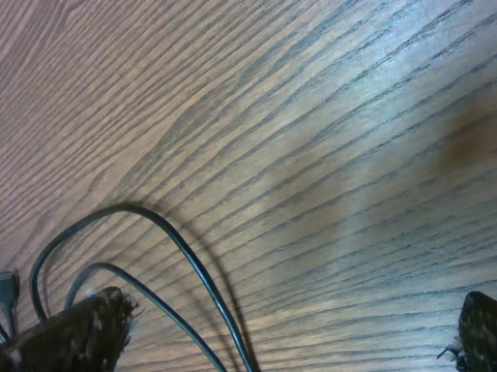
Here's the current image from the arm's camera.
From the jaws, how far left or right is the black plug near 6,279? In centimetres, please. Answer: 24.4 centimetres to the left
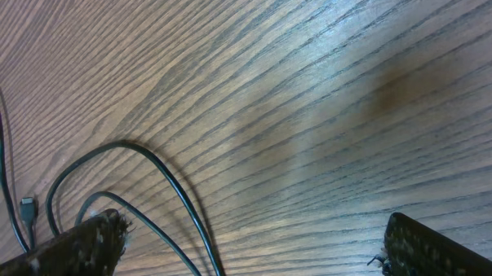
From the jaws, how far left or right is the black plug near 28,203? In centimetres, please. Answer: 24.4 centimetres to the left
